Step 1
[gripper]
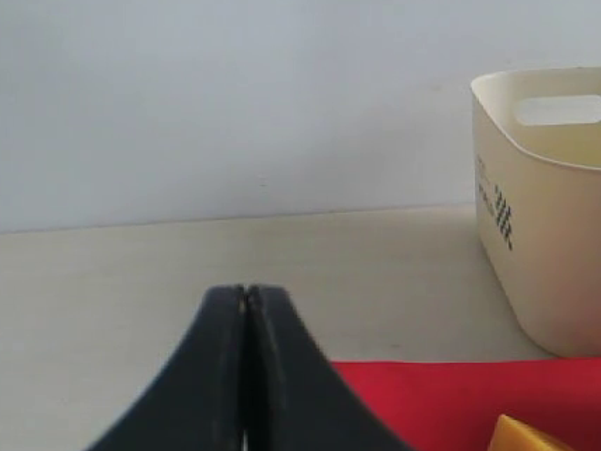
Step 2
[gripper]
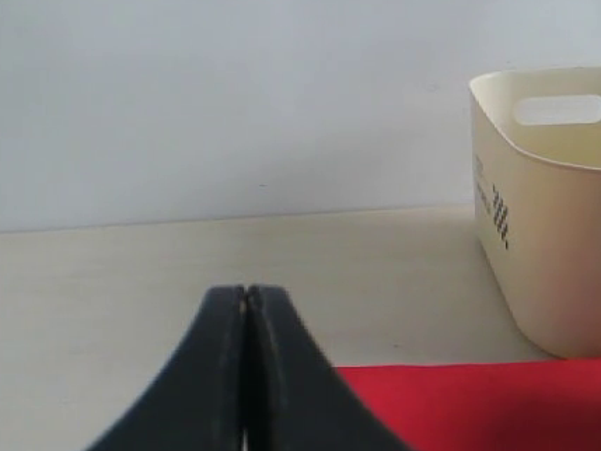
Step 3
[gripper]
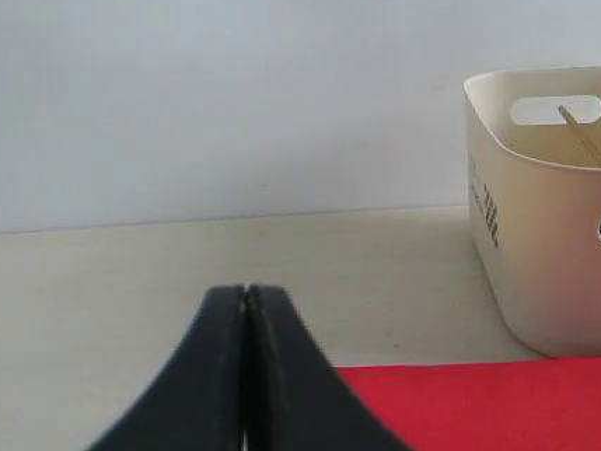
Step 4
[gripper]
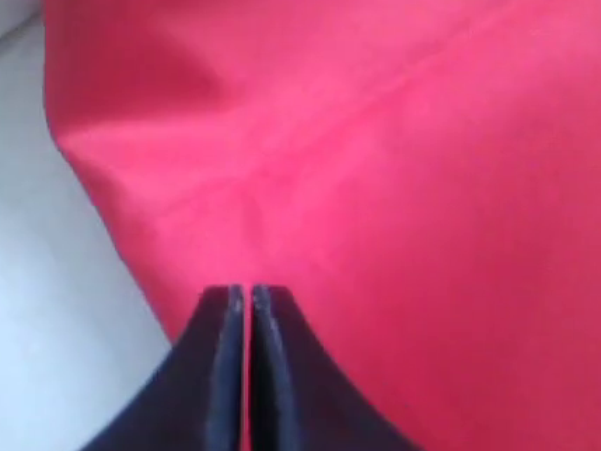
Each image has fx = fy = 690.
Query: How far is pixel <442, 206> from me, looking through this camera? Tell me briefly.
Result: About 25.1 cm from the camera.
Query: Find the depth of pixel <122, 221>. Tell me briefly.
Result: Roughly 25.3 cm.
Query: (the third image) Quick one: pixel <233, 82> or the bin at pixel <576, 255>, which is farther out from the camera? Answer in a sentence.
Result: Pixel <233, 82> lies farther out.
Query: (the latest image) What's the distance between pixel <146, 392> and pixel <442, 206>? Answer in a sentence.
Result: That's roughly 18.3 cm.
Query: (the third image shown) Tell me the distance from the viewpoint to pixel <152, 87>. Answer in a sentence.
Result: I'd estimate 60.7 cm.
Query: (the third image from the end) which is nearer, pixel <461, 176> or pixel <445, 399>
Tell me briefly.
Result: Looks like pixel <445, 399>.
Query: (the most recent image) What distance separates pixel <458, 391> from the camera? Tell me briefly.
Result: 23.9 cm or so.
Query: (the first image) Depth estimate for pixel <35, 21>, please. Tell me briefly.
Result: 61.4 cm.
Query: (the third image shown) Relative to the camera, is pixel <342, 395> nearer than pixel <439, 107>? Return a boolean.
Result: True
